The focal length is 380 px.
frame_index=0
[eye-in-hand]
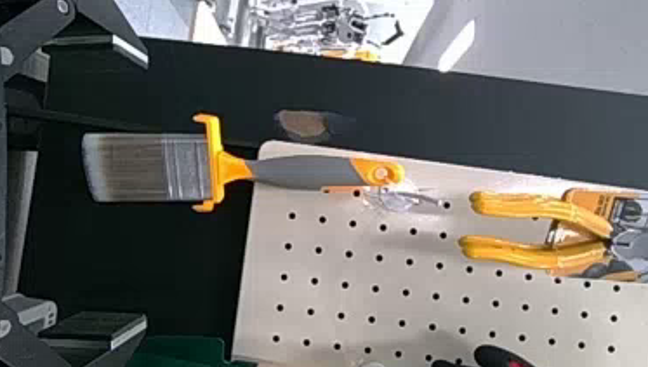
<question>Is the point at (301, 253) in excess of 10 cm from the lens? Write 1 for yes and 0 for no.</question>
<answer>1</answer>
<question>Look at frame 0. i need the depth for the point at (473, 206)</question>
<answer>27.7 cm.</answer>
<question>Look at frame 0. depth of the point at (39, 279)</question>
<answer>39.8 cm.</answer>
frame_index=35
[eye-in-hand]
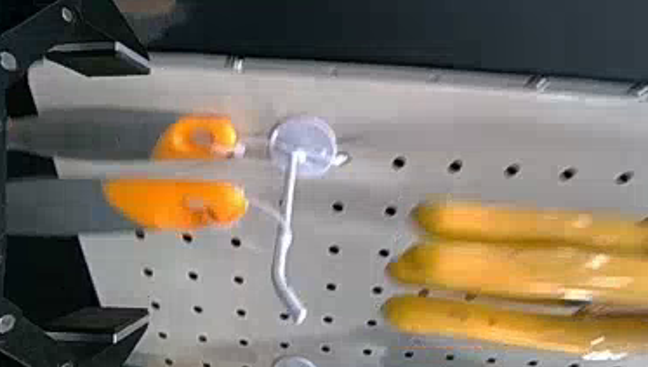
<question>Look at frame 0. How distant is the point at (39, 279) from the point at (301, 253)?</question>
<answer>29.2 cm.</answer>
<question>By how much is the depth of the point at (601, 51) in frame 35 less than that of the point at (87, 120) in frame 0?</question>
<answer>18.3 cm.</answer>
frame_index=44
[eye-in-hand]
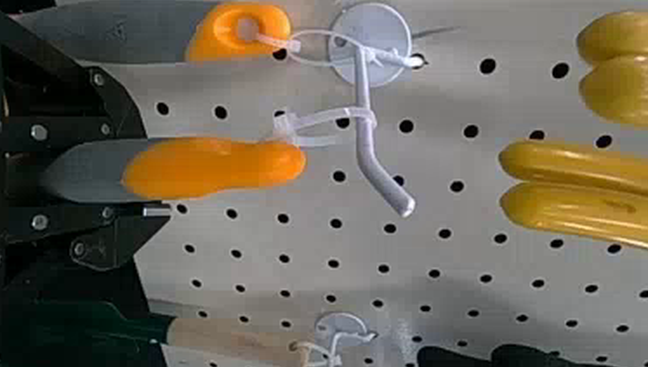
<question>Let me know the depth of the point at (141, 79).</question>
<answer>17.5 cm.</answer>
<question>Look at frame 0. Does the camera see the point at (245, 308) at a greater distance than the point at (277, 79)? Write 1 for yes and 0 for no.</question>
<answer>0</answer>
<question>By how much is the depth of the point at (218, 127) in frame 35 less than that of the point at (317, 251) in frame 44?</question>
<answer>3.9 cm.</answer>
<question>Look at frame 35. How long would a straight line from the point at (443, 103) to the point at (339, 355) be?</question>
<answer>18.7 cm.</answer>
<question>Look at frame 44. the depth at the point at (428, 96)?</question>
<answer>16.5 cm.</answer>
